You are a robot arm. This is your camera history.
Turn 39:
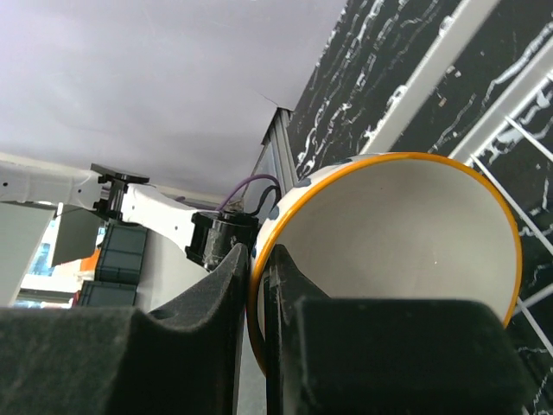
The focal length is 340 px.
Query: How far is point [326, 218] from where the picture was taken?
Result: Approximately 16.0 centimeters.
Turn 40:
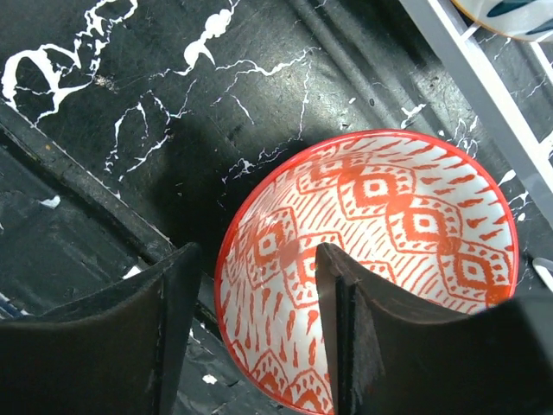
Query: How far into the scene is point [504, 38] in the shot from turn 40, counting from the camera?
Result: Maybe 16.5 centimeters.
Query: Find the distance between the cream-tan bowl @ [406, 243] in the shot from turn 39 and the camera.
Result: About 16.9 centimeters.
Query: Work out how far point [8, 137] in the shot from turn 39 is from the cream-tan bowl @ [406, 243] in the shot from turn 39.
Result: Close to 82.6 centimeters.
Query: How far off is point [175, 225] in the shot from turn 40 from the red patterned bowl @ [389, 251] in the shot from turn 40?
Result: 10.7 centimeters or so.
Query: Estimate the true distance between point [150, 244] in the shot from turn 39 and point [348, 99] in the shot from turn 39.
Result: I'd say 254.8 centimeters.
